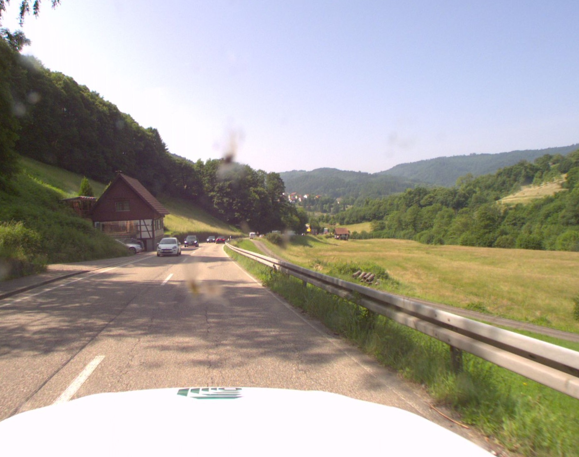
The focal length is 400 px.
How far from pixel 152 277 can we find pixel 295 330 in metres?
9.46

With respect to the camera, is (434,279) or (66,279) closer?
(66,279)

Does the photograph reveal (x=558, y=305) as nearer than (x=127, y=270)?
No

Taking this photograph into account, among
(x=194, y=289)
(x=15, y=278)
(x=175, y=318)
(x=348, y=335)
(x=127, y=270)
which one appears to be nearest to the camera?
(x=348, y=335)

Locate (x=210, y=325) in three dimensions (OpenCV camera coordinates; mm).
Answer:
(-1433, 1677, 6782)

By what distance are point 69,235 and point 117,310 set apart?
19.0 metres

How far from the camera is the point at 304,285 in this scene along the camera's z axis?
10.1 m

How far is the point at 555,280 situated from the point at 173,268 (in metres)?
69.0

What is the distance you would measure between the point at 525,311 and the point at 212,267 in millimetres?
49089

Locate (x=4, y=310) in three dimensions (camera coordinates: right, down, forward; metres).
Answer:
(-6.19, 1.77, 7.51)

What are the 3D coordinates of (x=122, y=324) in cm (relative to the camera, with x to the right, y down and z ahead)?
(-298, 169, 657)

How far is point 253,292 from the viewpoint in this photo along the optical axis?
35.6 feet

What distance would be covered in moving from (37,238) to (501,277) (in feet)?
246

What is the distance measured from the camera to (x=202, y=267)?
19.1 metres

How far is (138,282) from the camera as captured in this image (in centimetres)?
1304

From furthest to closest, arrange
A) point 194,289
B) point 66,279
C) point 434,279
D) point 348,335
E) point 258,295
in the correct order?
point 434,279, point 66,279, point 194,289, point 258,295, point 348,335

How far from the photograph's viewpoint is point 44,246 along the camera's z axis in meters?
20.0

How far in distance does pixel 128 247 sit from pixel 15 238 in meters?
12.6

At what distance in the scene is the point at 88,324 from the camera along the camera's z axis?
6.48m

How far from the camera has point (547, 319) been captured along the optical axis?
4918 centimetres

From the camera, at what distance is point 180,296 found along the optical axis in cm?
1002

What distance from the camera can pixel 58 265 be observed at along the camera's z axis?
18628 mm
